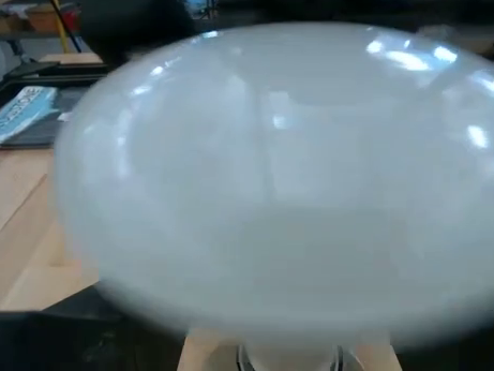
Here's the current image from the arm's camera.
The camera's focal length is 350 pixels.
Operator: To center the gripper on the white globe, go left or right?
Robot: left
